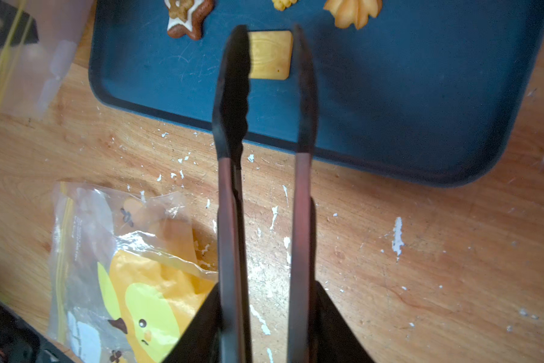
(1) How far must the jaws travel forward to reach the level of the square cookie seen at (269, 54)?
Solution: approximately 14.0 cm
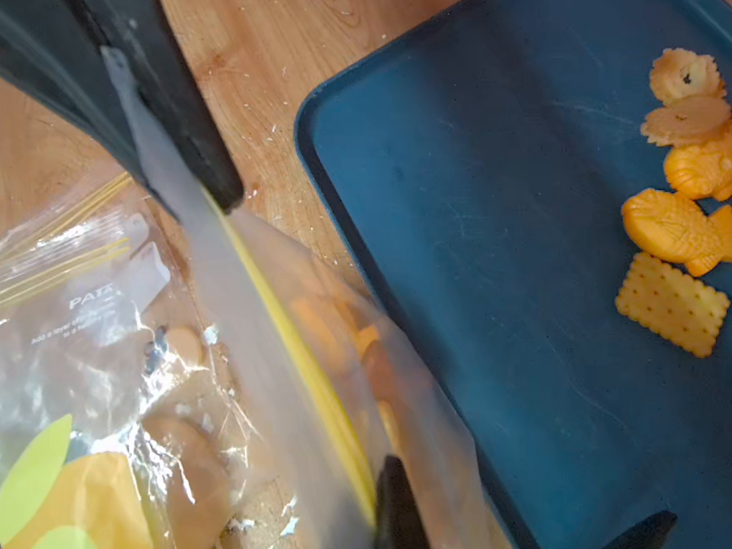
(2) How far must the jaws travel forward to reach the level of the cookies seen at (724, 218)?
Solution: approximately 16.3 cm
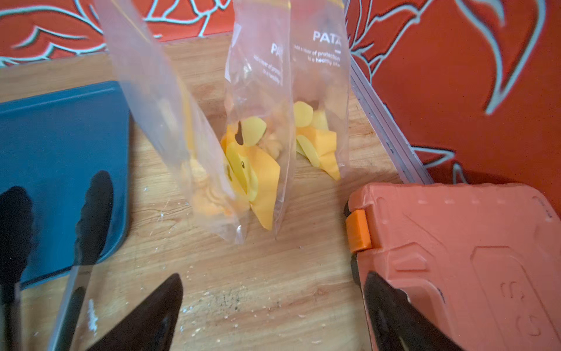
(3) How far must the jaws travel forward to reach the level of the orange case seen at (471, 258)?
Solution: approximately 5.8 cm
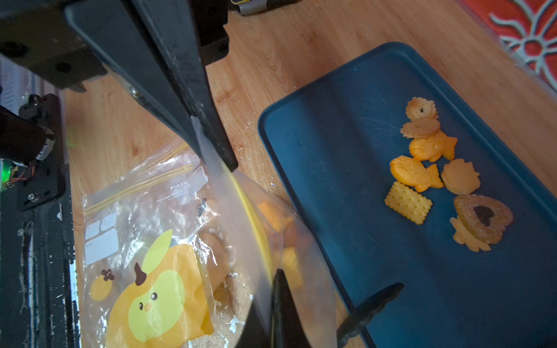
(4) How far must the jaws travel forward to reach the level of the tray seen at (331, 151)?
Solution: approximately 20.0 cm
